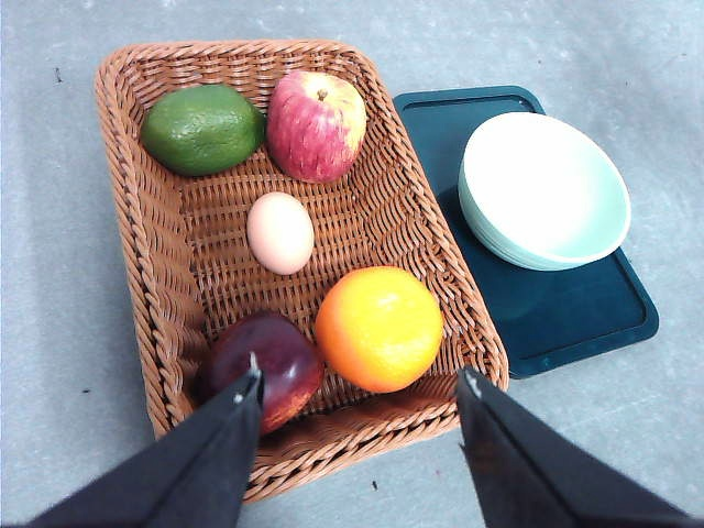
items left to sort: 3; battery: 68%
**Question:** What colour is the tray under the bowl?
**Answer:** Dark teal

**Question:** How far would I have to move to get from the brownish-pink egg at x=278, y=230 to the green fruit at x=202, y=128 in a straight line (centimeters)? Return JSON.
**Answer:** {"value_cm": 8.4}

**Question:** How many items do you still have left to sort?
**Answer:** I have 3 items left to sort.

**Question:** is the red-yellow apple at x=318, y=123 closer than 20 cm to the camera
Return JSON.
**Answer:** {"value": false}

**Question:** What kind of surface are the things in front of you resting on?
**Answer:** A flat grey surface

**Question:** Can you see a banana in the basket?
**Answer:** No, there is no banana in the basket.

